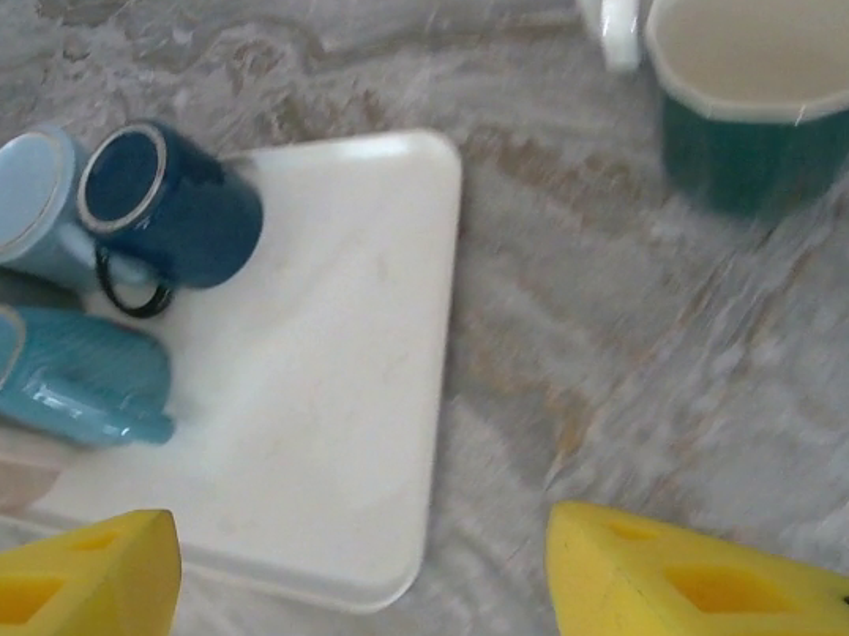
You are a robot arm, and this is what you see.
Would it be false to say the dark blue mug near <158, 202> is to the right of the green mug near <751, 32> from the camera's view?
Answer: Yes
Which side of the dark blue mug near <158, 202>, right or left in the image, would need padding to protect it from a sideways knock against the green mug near <751, 32>?
Answer: Right
If you set aside whichever of the green mug near <751, 32> and the dark blue mug near <158, 202> is farther from the camera, is the dark blue mug near <158, 202> what remains?
Answer: No
Someone ordered these by distance from the lens, farthest first: the green mug near <751, 32>, then the dark blue mug near <158, 202>. Is that correct or wrong?
Answer: Wrong
